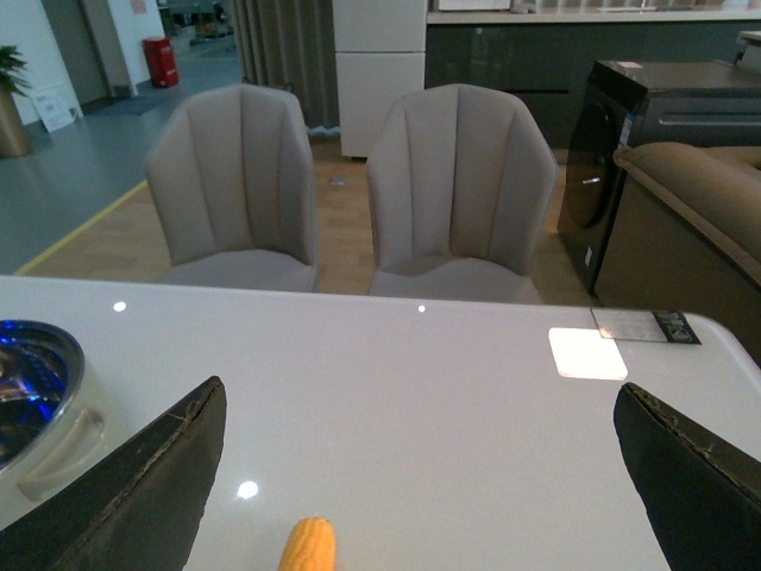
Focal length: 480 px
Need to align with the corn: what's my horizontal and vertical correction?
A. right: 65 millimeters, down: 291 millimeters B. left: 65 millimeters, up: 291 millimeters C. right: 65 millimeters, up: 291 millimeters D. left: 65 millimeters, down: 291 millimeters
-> D.
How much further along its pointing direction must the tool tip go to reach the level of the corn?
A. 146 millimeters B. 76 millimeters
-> A.
